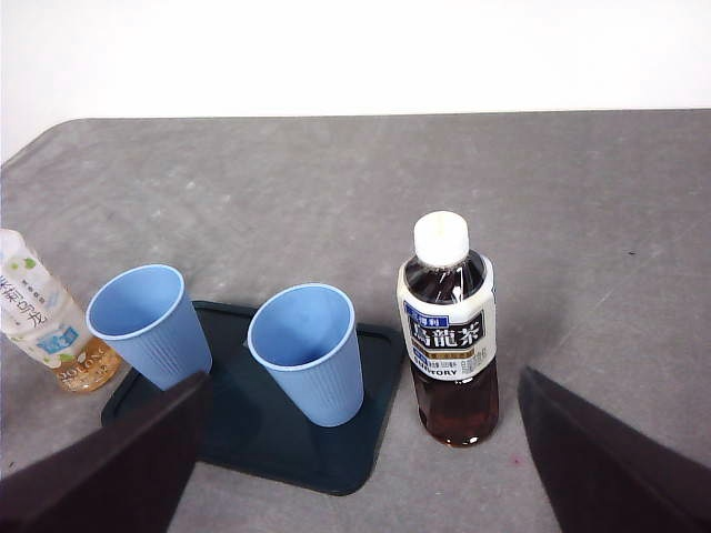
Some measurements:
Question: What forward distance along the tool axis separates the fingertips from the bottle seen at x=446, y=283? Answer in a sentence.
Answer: Looking down the gripper's axis, the fingertips are behind the bottle seen at x=446, y=283 by 159 millimeters.

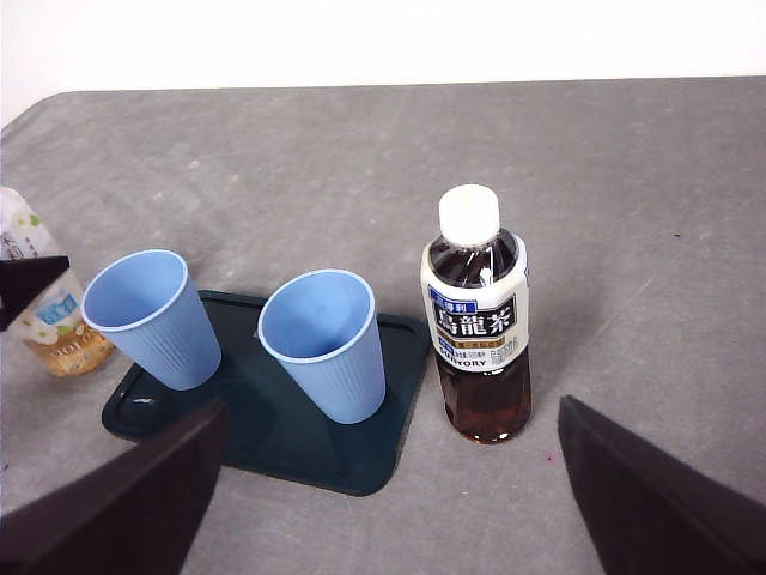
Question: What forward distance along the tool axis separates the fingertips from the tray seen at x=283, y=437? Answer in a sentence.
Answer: Looking down the gripper's axis, the fingertips are behind the tray seen at x=283, y=437 by 252 millimeters.

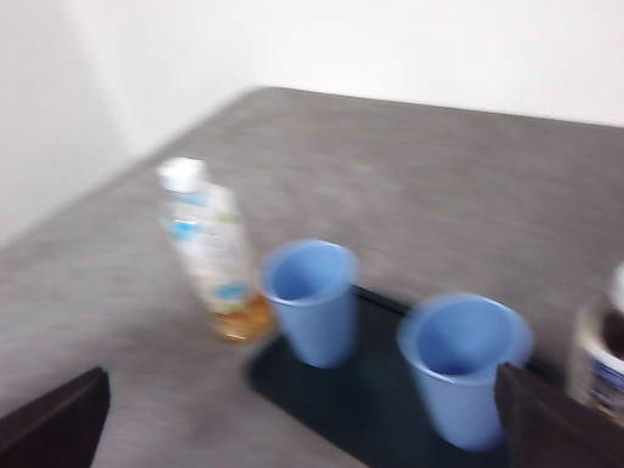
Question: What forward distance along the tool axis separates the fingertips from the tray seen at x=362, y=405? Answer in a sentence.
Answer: Looking down the gripper's axis, the fingertips are behind the tray seen at x=362, y=405 by 305 millimeters.

